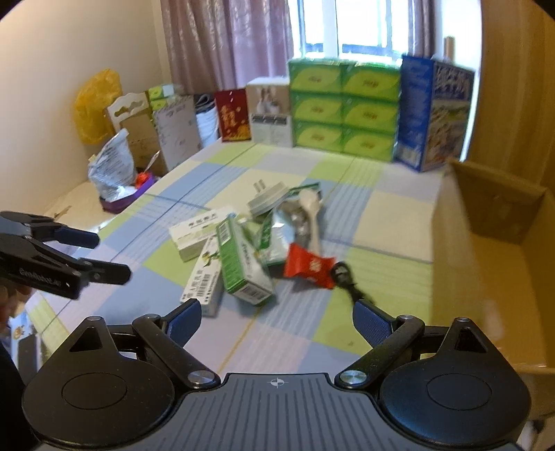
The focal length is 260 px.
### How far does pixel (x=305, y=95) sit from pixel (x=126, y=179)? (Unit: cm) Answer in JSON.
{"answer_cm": 98}

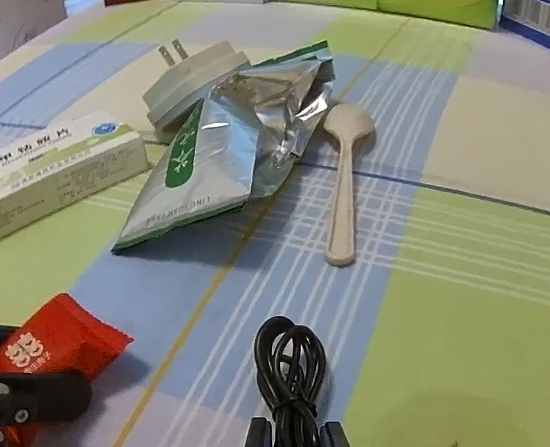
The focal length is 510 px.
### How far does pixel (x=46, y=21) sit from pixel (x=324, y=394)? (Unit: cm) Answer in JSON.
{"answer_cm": 141}

